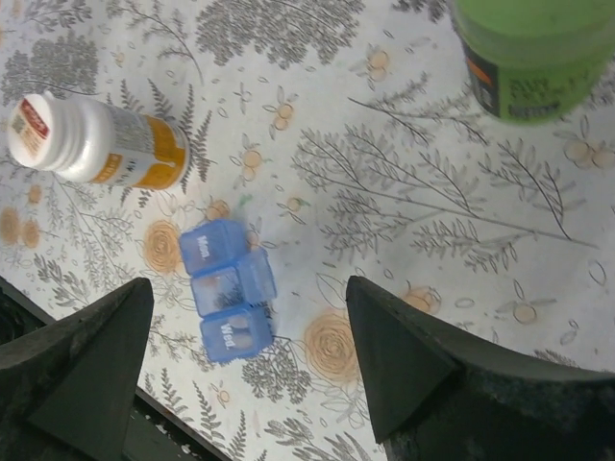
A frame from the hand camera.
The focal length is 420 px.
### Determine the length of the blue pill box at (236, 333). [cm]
About 4.3 centimetres

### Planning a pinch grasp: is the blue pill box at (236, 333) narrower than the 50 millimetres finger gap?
Yes

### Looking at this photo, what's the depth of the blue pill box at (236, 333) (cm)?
About 25.2 centimetres

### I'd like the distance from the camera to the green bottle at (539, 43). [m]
About 0.107 metres

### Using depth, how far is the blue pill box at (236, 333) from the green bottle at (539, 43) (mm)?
About 200 millimetres

